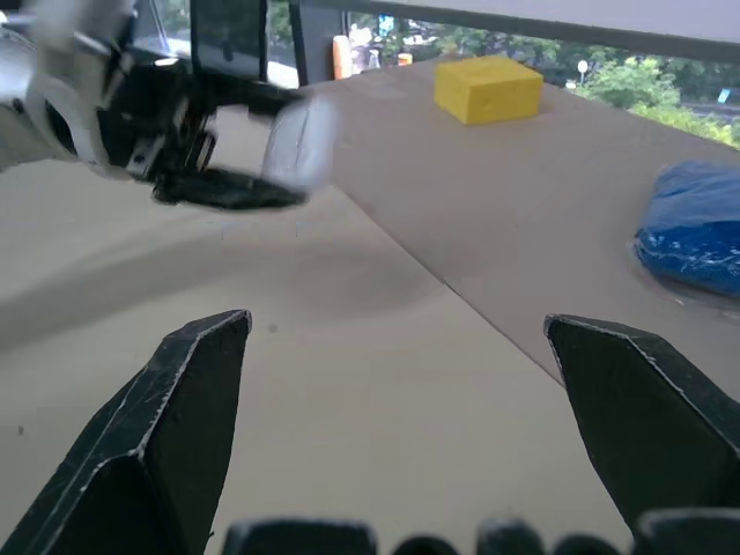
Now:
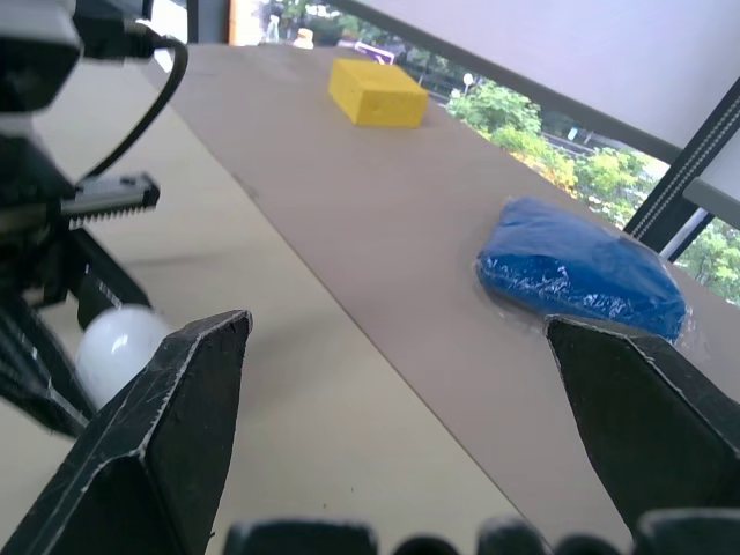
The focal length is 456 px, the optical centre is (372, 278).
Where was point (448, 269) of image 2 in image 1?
[598, 257]
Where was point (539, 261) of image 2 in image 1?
[722, 229]
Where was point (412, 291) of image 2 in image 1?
[558, 287]
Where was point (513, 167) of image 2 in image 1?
[661, 132]
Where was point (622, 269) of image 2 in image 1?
out of view
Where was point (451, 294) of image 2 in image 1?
[608, 284]
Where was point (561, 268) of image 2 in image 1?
out of view
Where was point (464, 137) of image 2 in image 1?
[592, 113]
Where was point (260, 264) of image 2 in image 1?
[385, 276]
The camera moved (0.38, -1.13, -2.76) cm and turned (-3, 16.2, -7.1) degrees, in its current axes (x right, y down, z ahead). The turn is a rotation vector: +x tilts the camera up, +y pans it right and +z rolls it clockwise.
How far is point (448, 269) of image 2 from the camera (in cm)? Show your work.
Match in image 1: (598, 257)
Lens distortion: small
Without the rotation = (598, 257) rotated by (3, -16.2, 7.1) degrees = (456, 254)
Disparity in y = 254 - 269 = -15 px
Pixels from centre = 254 - 278 = -24 px
Depth = (focal length * move down - pixels from centre * move ahead) / disparity = (456 * (-1.13) - (-24) * (-2.76)) / (-15) = (-515.28 - 66.24) / (-15) = -581.52 / (-15) = 38.8 cm
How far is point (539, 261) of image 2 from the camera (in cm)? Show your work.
Match in image 1: (722, 229)
Lens distortion: small
Without the rotation = (722, 229) rotated by (3, -16.2, 7.1) degrees = (555, 244)
Disparity in y = 244 - 261 = -17 px
Pixels from centre = 244 - 278 = -34 px
Depth = (focal length * move down - pixels from centre * move ahead) / disparity = (456 * (-1.13) - (-34) * (-2.76)) / (-17) = (-515.28 - 93.84) / (-17) = -609.12 / (-17) = 35.8 cm
